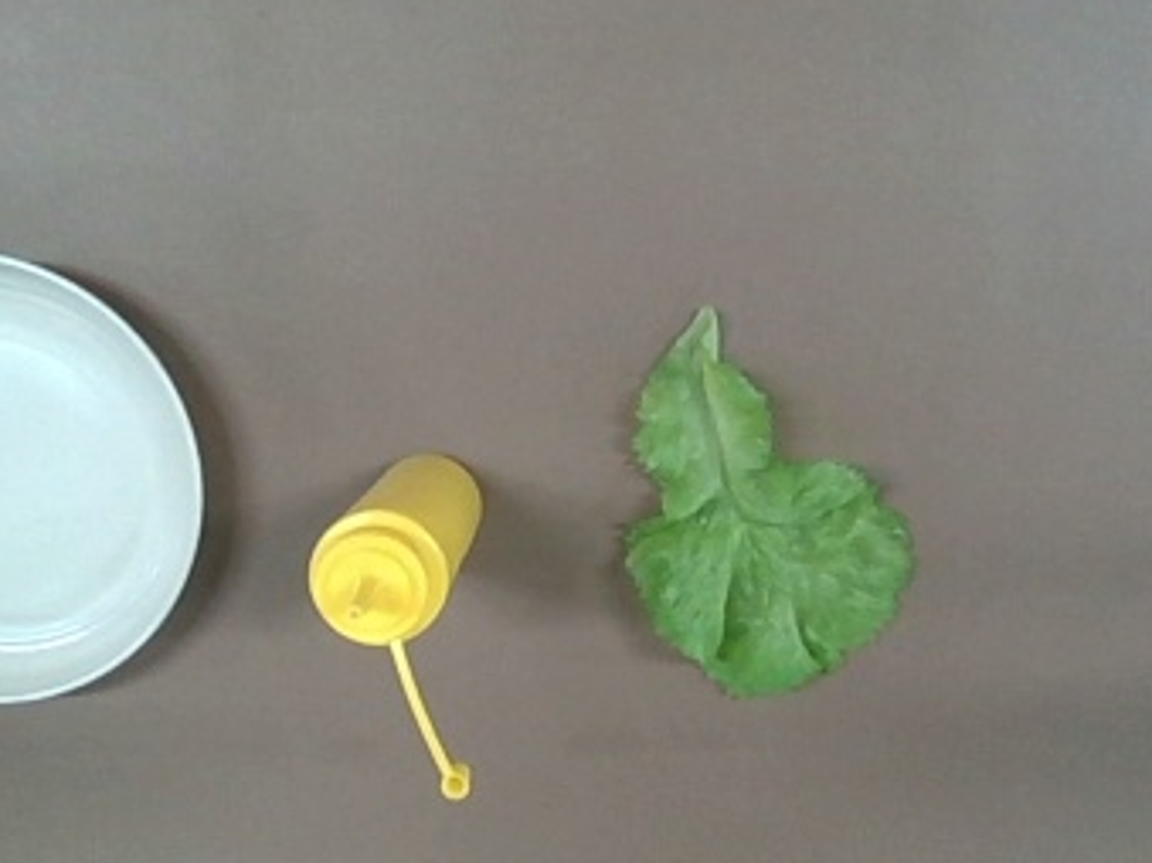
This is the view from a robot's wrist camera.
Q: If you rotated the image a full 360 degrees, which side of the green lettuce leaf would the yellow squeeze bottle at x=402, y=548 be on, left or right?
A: Left
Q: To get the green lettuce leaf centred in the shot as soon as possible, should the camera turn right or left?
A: Right
